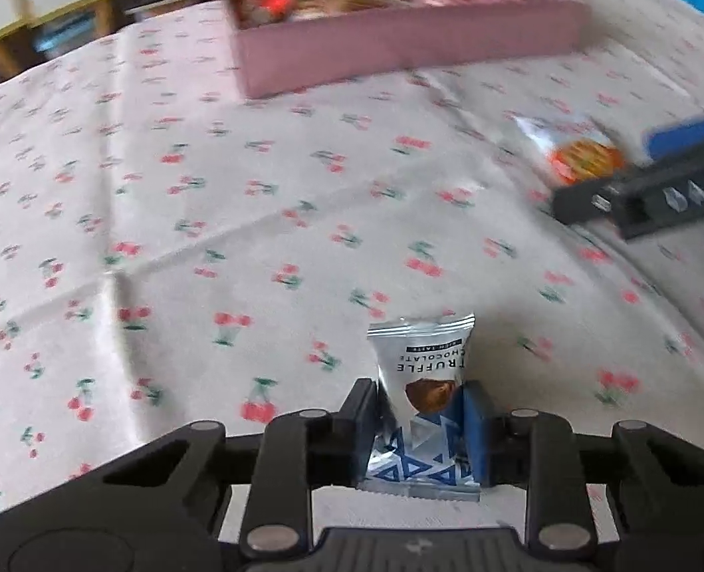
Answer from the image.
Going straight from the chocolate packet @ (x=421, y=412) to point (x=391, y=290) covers 0.065m.
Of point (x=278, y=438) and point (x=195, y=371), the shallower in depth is point (x=278, y=438).
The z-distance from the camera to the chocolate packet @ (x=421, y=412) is 0.131m.
